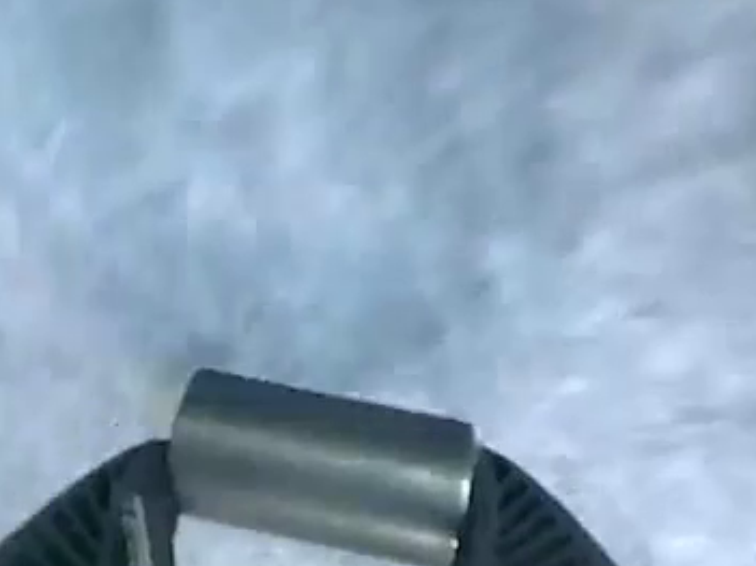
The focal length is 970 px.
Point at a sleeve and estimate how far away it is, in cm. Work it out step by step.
Position in the image: (322, 468)
Opposite edges: (170, 434), (469, 500)
Size in the image = sqrt((469 - 170)^2 + (500 - 434)^2) = 306 px
Real size ≈ 3.6 cm
Depth = focal length * real size / size in the image = 970 * 3.6 / 306 = 11.4 cm
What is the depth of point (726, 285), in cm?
12.4
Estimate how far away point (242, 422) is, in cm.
11.6
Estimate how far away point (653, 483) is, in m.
0.14
